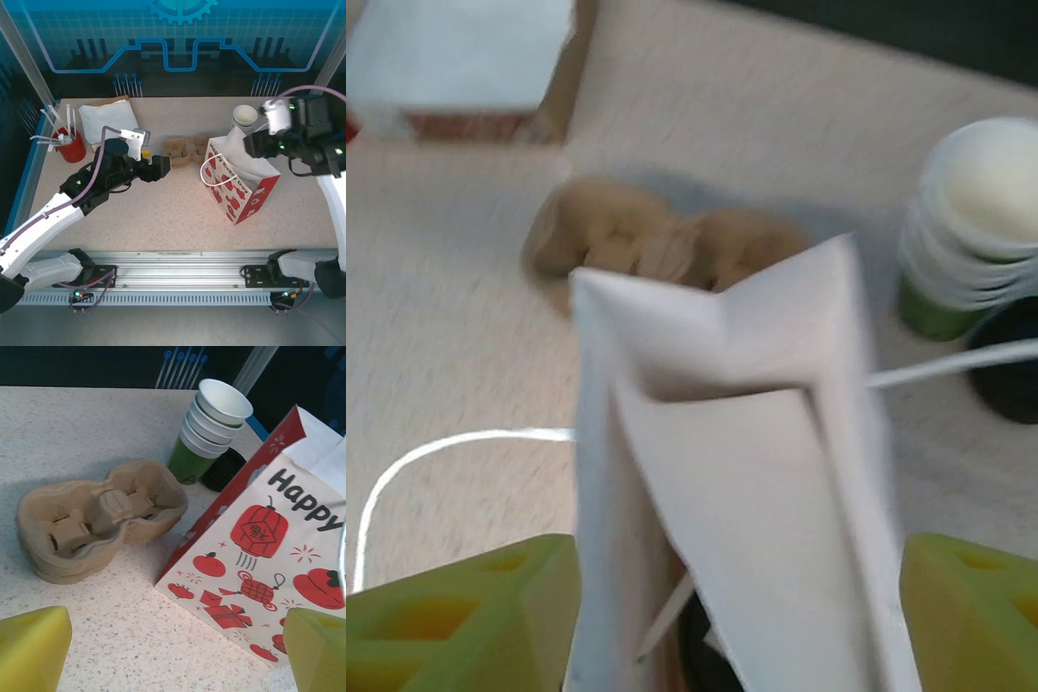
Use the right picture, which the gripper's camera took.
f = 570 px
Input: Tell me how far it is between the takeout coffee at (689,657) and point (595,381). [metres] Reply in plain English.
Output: distance from the takeout coffee at (689,657) to point (595,381) is roughly 0.175 metres
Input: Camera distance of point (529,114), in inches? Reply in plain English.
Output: Seen from the camera, point (529,114) lies at a depth of 21.3 inches.
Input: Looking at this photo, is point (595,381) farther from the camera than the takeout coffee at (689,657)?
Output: nope
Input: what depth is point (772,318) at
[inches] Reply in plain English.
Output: Measured from the camera, point (772,318) is 9.5 inches away.
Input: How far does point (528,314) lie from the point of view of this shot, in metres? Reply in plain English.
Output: The z-distance from the camera to point (528,314) is 0.520 metres.
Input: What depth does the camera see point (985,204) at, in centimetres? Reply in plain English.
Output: Point (985,204) sits 30.9 centimetres from the camera.
